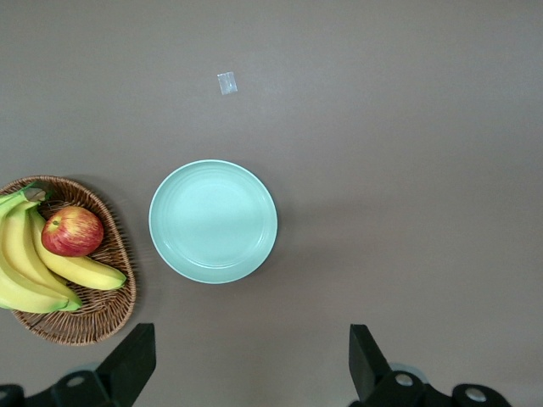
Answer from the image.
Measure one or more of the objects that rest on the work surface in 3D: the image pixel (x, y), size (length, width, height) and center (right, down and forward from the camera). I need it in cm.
turquoise plate: [211, 221], [19.3, 19.3, 1.9], [-9.0, 3.0, 52.4] cm

